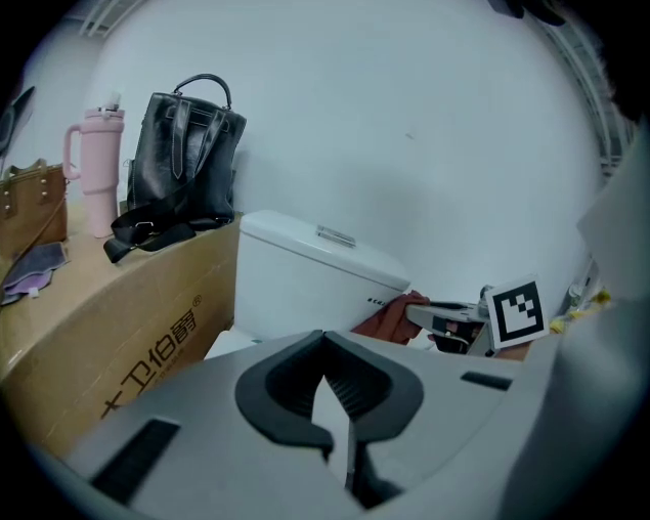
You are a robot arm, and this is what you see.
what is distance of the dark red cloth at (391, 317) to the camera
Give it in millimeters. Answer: Maybe 235 millimeters.
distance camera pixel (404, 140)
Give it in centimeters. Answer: Looks like 34.5 centimeters.
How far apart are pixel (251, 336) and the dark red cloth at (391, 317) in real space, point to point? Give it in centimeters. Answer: It's about 37.8 centimeters.
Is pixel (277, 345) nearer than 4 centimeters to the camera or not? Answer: No.
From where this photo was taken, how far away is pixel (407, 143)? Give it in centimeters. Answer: It's 34.7 centimeters away.
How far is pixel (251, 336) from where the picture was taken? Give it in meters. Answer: The camera is 0.392 meters from pixel (251, 336).
